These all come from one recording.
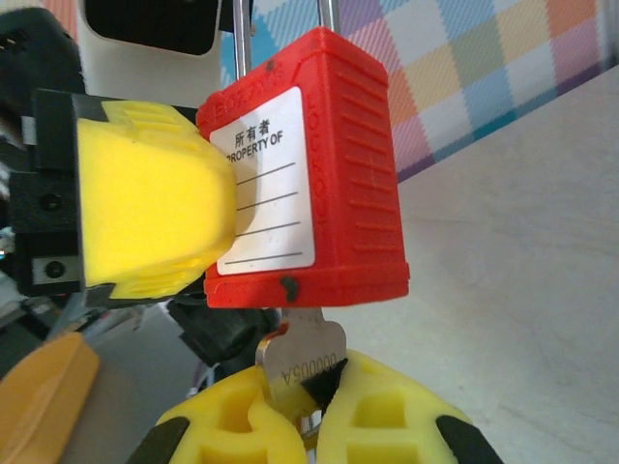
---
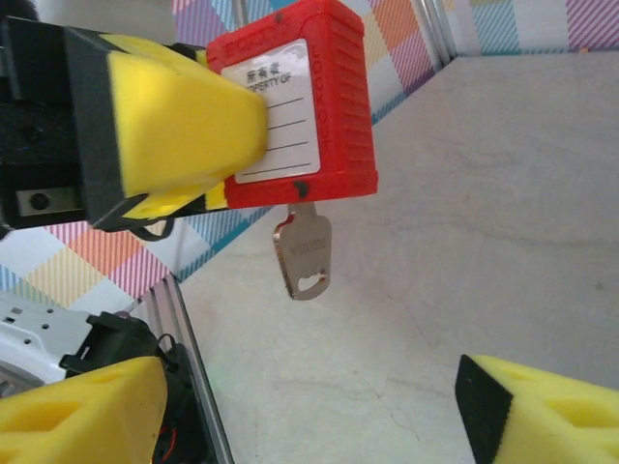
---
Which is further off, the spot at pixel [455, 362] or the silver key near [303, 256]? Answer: the spot at pixel [455, 362]
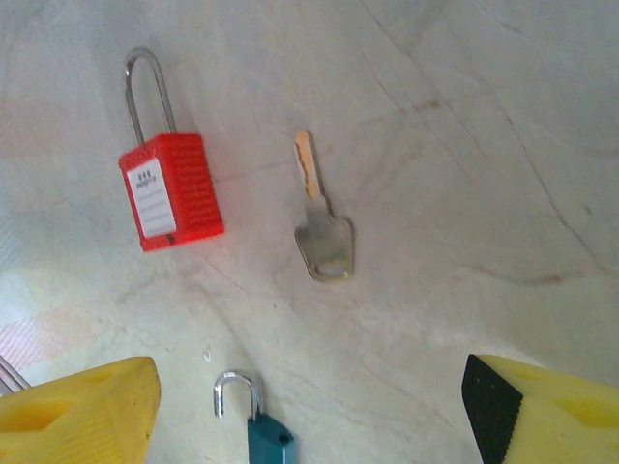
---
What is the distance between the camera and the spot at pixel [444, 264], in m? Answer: 0.110 meters
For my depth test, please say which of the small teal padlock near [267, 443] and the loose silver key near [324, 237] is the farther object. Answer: the small teal padlock
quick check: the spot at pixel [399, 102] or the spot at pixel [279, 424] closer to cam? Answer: the spot at pixel [399, 102]
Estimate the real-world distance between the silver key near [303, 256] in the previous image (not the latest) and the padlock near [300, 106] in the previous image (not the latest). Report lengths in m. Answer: 0.039 meters
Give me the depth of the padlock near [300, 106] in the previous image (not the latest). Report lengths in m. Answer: 0.088 meters
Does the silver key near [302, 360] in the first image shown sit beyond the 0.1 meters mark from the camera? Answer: no
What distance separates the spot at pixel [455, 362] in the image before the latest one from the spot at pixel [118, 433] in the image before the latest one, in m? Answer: 0.313 meters
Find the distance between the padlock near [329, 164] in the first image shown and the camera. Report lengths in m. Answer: 0.060 meters
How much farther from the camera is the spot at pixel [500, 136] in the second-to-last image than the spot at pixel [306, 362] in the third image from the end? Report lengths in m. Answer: 0.436 meters
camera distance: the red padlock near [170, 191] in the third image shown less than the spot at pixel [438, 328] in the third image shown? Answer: no
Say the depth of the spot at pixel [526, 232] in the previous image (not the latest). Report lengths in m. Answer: 0.387 meters
